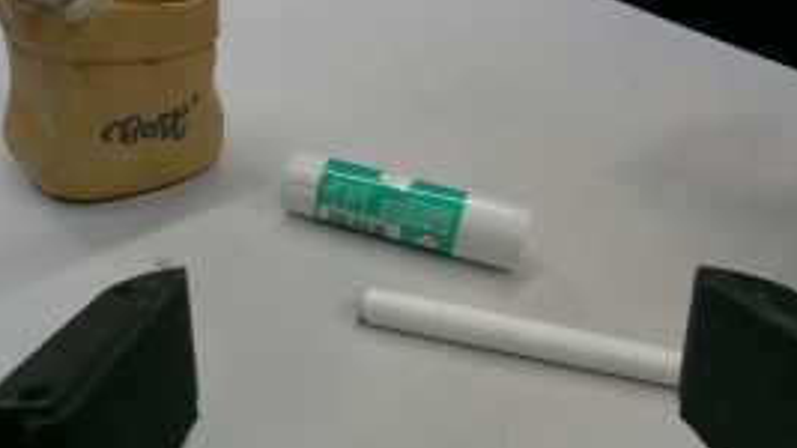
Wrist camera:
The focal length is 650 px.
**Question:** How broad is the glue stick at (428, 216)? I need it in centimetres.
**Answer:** About 2.3 cm across.

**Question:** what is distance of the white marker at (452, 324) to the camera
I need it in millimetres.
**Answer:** Approximately 225 mm.

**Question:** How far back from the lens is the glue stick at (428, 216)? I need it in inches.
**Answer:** 9.8 in or so.

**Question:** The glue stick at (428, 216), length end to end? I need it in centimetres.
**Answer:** I'd say 9.6 cm.

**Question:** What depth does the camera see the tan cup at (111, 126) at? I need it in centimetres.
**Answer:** 23.7 cm.

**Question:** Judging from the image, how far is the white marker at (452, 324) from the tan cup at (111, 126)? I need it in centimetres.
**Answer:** Somewhere around 14.3 cm.

